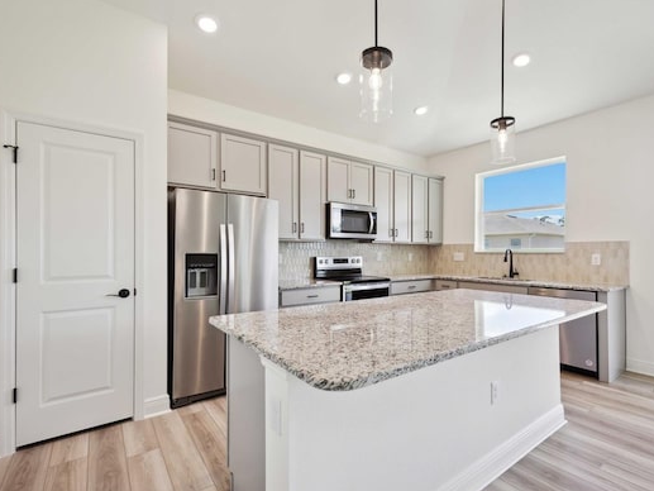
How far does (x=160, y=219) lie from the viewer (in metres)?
2.57

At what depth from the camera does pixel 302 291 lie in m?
3.32

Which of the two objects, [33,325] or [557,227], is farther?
[557,227]

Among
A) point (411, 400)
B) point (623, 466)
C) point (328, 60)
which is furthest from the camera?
point (328, 60)

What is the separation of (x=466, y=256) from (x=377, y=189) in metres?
1.61

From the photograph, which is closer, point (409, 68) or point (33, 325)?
point (33, 325)

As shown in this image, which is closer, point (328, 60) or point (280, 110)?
point (328, 60)

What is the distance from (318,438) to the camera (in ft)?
3.68

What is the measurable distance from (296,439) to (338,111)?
344cm

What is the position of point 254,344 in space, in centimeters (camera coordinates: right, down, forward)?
(-23, 33, 114)

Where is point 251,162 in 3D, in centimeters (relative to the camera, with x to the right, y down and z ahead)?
(-73, -81, 335)

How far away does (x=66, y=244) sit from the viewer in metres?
2.27

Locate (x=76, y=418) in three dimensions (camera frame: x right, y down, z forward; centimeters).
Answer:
(-161, 112, 230)

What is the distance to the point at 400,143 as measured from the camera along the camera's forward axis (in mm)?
4705

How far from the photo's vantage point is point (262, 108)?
3678 mm

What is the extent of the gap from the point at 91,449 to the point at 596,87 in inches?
191

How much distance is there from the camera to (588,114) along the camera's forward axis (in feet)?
11.3

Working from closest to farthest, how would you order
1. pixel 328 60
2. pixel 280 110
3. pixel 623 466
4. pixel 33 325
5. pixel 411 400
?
1. pixel 411 400
2. pixel 623 466
3. pixel 33 325
4. pixel 328 60
5. pixel 280 110

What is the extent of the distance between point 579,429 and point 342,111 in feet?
11.5

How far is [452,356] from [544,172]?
3.85 m

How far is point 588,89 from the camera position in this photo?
3027 mm

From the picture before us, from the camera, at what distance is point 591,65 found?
8.91 feet

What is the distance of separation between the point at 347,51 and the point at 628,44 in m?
2.17
